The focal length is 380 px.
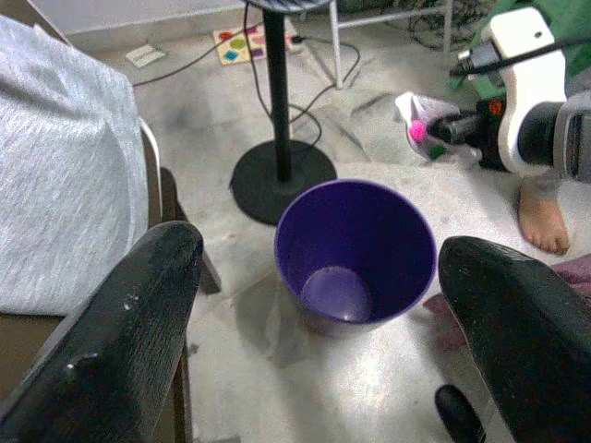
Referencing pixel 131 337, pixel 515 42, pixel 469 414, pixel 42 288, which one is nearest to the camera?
pixel 131 337

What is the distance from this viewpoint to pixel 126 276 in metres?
0.07

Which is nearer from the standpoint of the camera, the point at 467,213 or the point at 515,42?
the point at 515,42

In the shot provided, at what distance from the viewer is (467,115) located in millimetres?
328

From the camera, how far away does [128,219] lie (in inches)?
10.07

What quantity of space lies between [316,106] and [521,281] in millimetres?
1160

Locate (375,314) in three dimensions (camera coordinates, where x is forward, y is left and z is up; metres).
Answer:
(0.821, -0.167, -0.199)

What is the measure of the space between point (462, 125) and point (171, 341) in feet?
1.02

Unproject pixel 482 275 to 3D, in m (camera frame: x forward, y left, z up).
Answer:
(0.083, -0.041, -0.012)

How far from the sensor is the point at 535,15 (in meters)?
0.27

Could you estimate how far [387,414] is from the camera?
2.513ft

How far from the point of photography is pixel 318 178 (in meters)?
1.01

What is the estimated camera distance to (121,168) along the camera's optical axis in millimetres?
257

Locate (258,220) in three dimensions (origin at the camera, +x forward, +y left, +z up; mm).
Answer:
(967, 103, 7)

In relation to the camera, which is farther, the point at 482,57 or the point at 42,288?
the point at 482,57

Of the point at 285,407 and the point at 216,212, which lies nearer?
the point at 285,407

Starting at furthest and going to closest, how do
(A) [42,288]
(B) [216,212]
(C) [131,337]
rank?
1. (B) [216,212]
2. (A) [42,288]
3. (C) [131,337]

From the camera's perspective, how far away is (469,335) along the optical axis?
8.9cm

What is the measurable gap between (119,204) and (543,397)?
245 mm

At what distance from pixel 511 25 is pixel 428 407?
0.74 m

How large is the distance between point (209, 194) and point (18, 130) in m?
0.82

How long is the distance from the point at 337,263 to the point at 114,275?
2.743ft

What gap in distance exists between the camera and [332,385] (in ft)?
2.60
